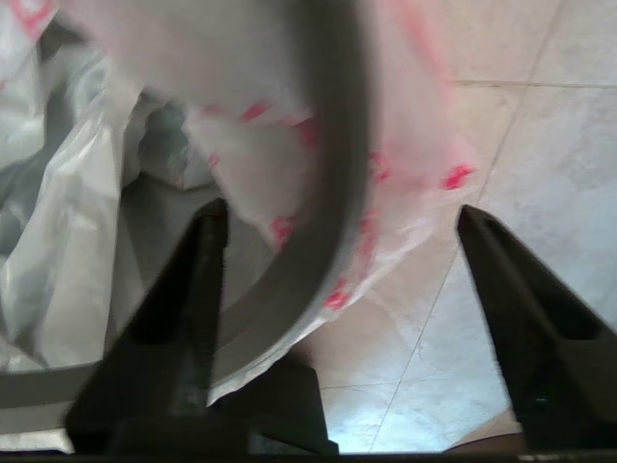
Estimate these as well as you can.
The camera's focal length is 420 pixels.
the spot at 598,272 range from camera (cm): 62.5
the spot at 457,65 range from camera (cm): 38.5
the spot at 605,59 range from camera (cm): 39.4
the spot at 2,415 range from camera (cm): 16.4
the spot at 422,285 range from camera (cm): 60.6
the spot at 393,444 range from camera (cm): 99.6
